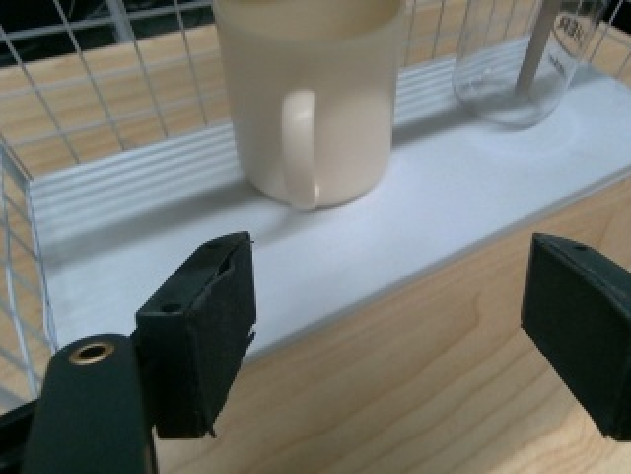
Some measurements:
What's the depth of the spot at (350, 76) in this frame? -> 6.6 inches
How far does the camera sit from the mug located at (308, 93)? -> 6.2 inches
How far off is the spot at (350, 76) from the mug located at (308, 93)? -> 0.9 inches
